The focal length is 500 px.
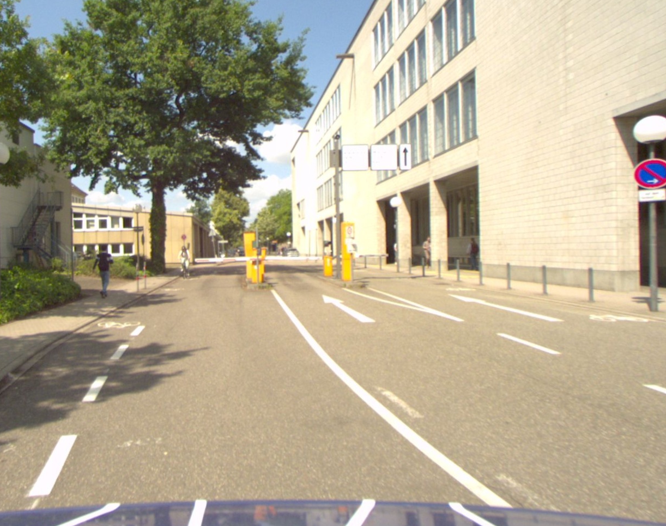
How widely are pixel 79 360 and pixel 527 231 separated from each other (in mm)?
16945

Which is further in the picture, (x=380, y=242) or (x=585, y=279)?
(x=380, y=242)

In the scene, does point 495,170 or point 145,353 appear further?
point 495,170

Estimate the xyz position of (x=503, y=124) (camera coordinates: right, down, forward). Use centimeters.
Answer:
(607, -533, 2144)

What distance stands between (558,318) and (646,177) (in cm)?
330

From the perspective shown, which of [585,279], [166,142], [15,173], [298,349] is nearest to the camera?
[298,349]

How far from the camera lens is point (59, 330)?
9.10 m

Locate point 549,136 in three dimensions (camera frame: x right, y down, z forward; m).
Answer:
(6.64, -4.20, 18.75)

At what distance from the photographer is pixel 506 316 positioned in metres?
12.4

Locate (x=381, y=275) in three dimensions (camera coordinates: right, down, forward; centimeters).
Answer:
(205, 64, 2721)

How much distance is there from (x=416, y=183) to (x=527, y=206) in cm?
1121

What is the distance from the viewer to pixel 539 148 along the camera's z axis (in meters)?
19.2

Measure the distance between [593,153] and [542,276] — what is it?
451 centimetres

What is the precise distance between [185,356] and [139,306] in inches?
281

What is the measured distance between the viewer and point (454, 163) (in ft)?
84.2

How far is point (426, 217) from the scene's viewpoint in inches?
1514

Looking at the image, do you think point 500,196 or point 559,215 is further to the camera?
point 500,196

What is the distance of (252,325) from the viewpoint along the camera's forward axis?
1051 cm

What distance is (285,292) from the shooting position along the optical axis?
17678mm

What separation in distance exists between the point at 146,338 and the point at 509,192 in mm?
16359

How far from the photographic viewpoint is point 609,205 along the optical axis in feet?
53.4

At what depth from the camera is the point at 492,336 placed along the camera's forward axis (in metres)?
9.81

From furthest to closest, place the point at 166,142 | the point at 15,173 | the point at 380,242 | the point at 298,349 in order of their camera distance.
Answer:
1. the point at 380,242
2. the point at 166,142
3. the point at 15,173
4. the point at 298,349
